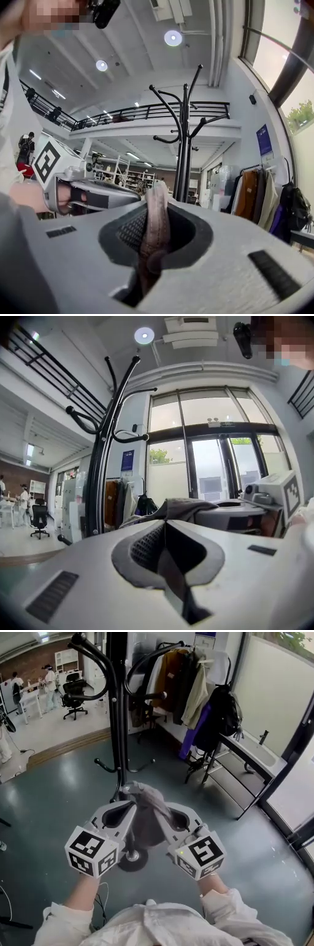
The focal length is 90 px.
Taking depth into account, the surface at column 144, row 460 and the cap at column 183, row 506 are 6.3 feet apart.
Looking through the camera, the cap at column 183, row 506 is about 0.4 feet away.
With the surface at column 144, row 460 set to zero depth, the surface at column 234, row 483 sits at -2.0 feet.
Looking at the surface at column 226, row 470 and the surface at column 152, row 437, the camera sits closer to the surface at column 226, row 470.
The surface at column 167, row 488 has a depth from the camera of 6.0 feet.
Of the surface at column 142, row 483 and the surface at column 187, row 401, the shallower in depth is the surface at column 142, row 483.
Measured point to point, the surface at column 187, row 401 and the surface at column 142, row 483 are 8.7 feet apart.
